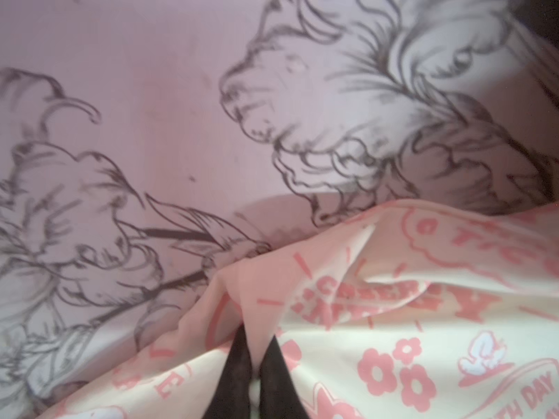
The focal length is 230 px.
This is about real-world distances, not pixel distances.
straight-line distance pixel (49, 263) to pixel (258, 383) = 8.1 cm
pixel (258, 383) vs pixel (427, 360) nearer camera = pixel (258, 383)
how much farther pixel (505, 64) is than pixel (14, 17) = 3.2 cm
